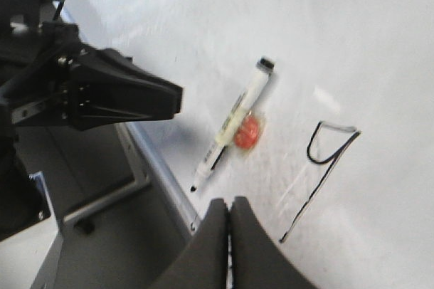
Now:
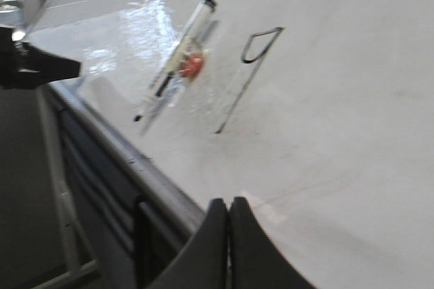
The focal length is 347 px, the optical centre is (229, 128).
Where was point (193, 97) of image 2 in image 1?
[251, 177]
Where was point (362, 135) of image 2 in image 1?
out of view
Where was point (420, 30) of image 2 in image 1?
out of view
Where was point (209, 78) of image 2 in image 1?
[268, 160]
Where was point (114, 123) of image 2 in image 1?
[168, 164]
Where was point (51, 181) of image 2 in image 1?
hidden
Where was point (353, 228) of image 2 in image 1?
out of view
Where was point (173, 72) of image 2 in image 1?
[226, 145]
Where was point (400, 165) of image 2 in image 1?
out of view
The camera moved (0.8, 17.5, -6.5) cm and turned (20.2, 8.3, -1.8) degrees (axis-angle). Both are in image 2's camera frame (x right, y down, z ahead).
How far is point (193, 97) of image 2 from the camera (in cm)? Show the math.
Match in image 1: (251, 177)
Lens distortion: small
With the camera's turn undone = (251, 177) rotated by (-20.2, -8.3, 1.8) degrees = (196, 315)
Shift in y = 315 - 97 = 218 px
Pixels from centre = 315 - 128 = 187 px
Depth = (focal length * move down - pixels from centre * move ahead) / shift = (347 * 17.5 - 187 * (-6.5)) / 218 = (6072.5 - (-1215.5)) / 218 = 7288 / 218 = 33.4 cm
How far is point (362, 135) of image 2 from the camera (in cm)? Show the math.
Match in image 1: out of view, so can't triangulate
Depth: about 21.5 cm
